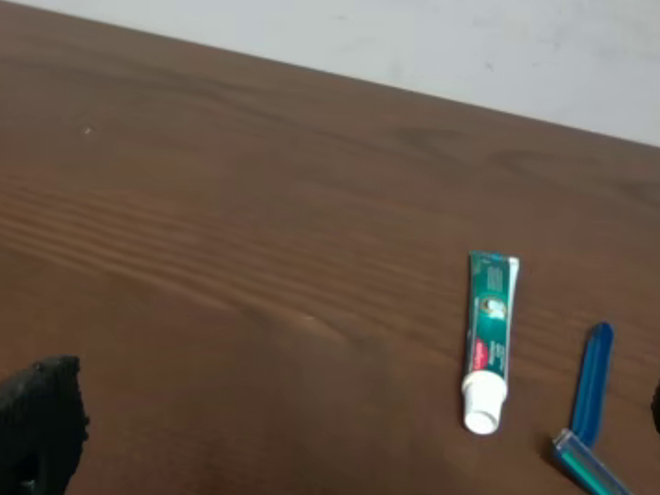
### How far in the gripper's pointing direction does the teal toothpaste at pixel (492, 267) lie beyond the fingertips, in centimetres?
23.7

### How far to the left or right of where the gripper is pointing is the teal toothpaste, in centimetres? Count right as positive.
8.2

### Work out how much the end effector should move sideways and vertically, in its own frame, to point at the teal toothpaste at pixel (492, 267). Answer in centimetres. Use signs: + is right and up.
(8.2, -14.5)

